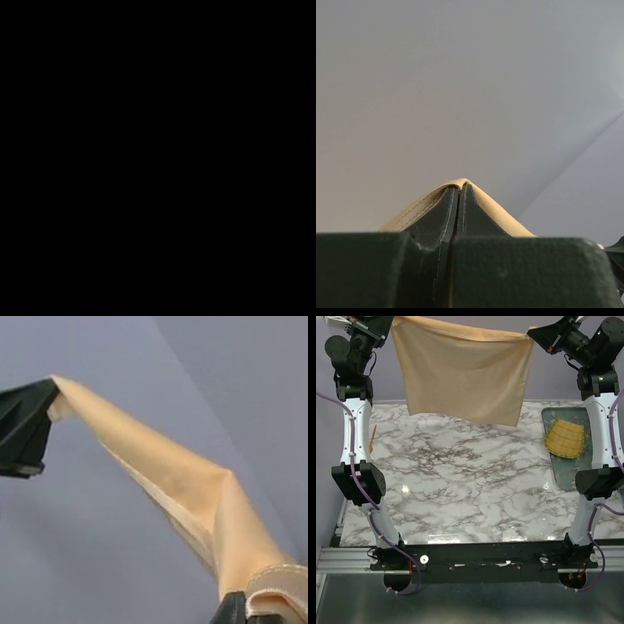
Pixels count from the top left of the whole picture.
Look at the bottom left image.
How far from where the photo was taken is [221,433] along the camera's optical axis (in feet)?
3.098

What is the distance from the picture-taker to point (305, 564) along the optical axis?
101.5cm

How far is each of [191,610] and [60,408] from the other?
573 millimetres

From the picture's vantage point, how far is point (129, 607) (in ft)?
3.021

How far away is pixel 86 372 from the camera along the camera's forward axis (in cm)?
85.7

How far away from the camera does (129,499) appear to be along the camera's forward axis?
2.941 feet

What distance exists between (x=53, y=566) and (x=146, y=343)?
36.8cm

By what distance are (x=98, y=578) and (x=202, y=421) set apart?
0.307 m

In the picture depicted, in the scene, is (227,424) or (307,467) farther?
(227,424)

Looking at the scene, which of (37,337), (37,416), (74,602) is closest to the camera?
(37,416)

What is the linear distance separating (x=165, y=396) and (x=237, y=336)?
8.90 inches

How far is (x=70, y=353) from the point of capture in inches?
33.30

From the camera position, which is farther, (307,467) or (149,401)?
(149,401)

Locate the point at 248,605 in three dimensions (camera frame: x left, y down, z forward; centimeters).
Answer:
(-2.2, 3.2, 12.7)

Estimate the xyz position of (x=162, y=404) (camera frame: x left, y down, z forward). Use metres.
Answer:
(-0.016, -0.103, 0.903)

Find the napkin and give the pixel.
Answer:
(190, 494)

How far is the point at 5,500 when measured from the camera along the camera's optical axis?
32.84 inches

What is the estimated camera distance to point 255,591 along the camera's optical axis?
0.449 ft
